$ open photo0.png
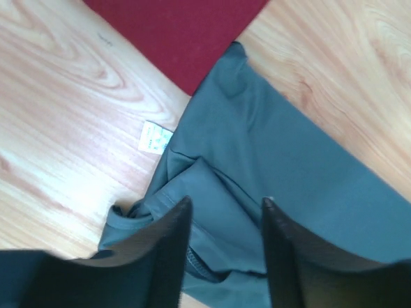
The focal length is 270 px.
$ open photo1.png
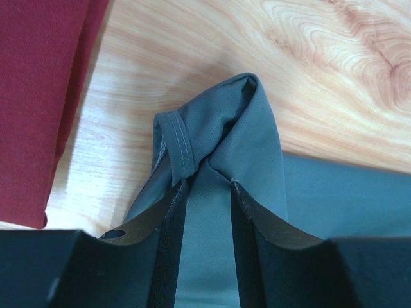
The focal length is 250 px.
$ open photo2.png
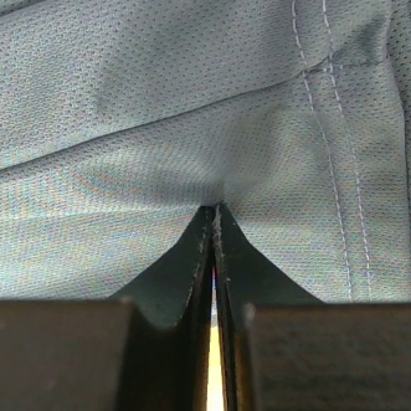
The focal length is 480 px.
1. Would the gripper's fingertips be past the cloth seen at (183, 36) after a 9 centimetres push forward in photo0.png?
no
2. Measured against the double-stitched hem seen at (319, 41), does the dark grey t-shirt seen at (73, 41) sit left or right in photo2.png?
left
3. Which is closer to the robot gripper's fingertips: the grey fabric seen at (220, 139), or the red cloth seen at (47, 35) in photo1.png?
grey fabric
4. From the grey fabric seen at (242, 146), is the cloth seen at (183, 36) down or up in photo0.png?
up
